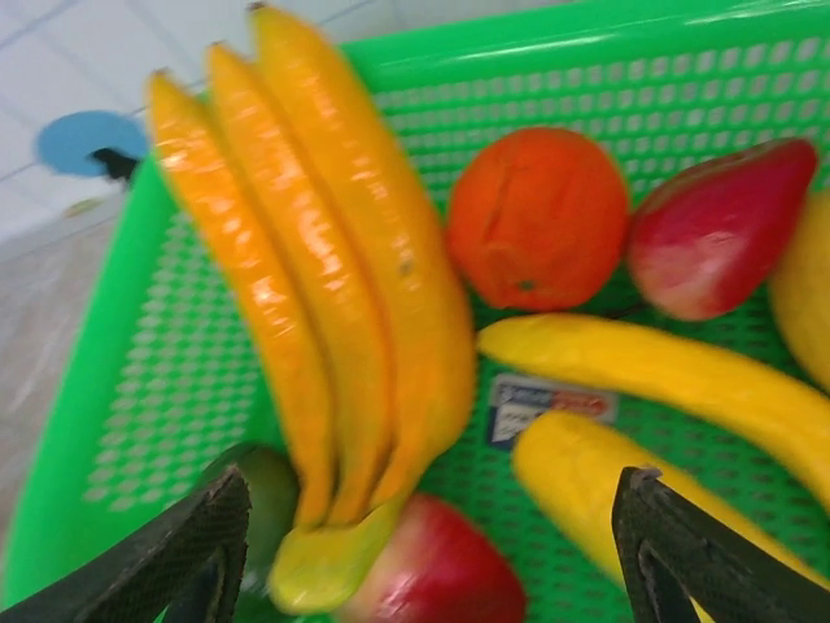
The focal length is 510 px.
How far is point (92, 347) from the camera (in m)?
0.207
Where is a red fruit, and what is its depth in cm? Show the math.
Location: (720, 227)
Edges: (681, 173), (774, 266)
Apparent span = sqrt((774 - 681)**2 + (266 - 173)**2) = 132 px
Real span ~ 4.7 cm
Distance = focal length * real span / apparent span = 510 * 4.7 / 132 = 18.2 cm
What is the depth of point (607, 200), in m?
0.187
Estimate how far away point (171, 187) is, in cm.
23.2
